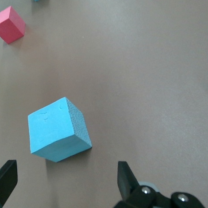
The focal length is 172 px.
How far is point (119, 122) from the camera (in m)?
0.24
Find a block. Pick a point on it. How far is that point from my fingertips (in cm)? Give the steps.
Where the fingertips would meet: pixel (68, 164), depth ≈ 16.4 cm
Block: pixel (59, 130), depth ≈ 21.0 cm
Forward = object depth - fingertip depth = 21.0 - 16.4 = 4.6 cm
Right of the fingertips ≈ -1.5 cm
Down from the fingertips ≈ -2.6 cm
Total distance = √(forward² + right² + down²) = √(4.6² + (-1.5)² + (-2.6)²) = 5.5 cm
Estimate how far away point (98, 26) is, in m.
0.36
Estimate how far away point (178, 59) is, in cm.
25.2
